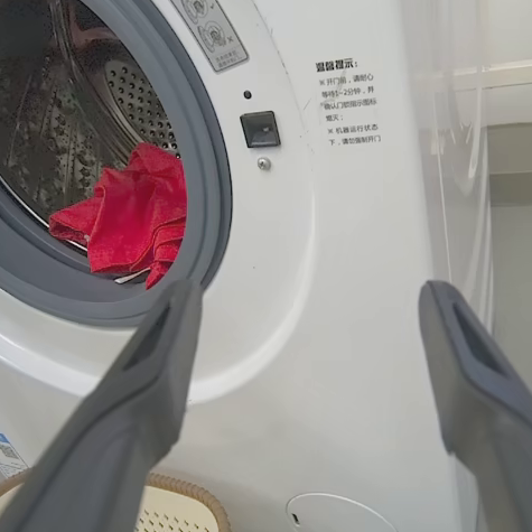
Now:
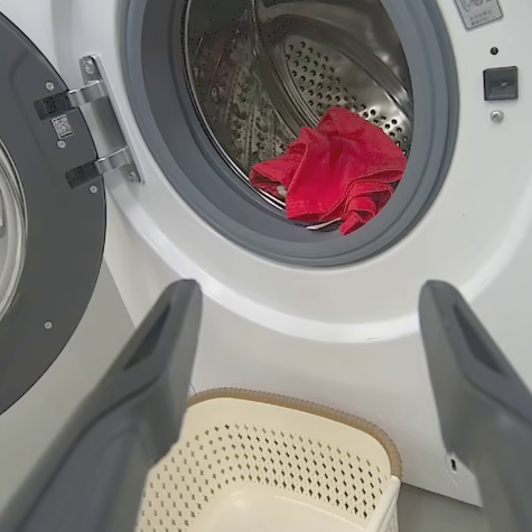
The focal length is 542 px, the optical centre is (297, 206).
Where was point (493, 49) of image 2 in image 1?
[246, 93]
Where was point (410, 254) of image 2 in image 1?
[214, 307]
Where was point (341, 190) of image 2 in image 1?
[148, 237]
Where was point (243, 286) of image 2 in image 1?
[52, 350]
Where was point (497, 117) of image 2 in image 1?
[264, 164]
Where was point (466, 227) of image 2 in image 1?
[258, 280]
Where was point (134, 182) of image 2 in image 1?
out of view
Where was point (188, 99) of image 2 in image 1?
out of view
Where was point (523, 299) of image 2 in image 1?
[319, 355]
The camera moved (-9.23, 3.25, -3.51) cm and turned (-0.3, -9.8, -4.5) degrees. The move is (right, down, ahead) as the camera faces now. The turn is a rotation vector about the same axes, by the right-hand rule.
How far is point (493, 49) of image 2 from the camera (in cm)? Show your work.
In image 1: (246, 93)
Lens distortion: small
Without the rotation = (246, 93) rotated by (0.3, 9.8, 4.5) degrees = (348, 90)
Disparity in x = 348 - 493 = -145 px
Pixels from centre = 348 - 297 = 51 px
Depth = (focal length · move right - pixels from centre · move ahead) / disparity = (542 · (-9.23) - 51 · (-3.51)) / (-145) = (-5002.66 - (-179.01)) / (-145) = -4823.65 / (-145) = 33.3 cm
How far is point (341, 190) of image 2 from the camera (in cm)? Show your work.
In image 1: (148, 237)
Lens distortion: small
Without the rotation = (148, 237) rotated by (0.3, 9.8, 4.5) degrees = (242, 225)
Disparity in x = 242 - 341 = -99 px
Pixels from centre = 242 - 297 = -55 px
Depth = (focal length · move right - pixels from centre · move ahead) / disparity = (542 · (-9.23) - (-55) · (-3.51)) / (-99) = (-5002.66 - 193.05) / (-99) = -5195.71 / (-99) = 52.5 cm
